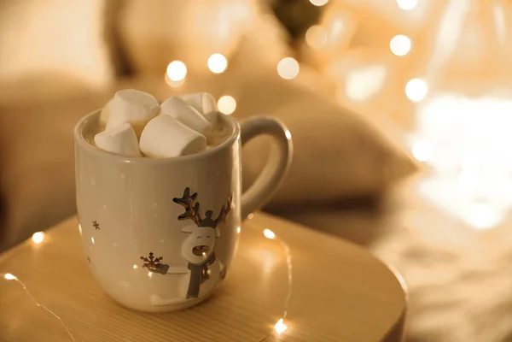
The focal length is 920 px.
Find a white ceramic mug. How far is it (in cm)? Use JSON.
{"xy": [168, 215], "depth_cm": 47.7}
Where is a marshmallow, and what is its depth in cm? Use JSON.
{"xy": [170, 138], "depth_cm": 47.1}
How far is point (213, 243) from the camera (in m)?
0.50
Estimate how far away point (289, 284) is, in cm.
54.8
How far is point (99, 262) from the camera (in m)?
0.50
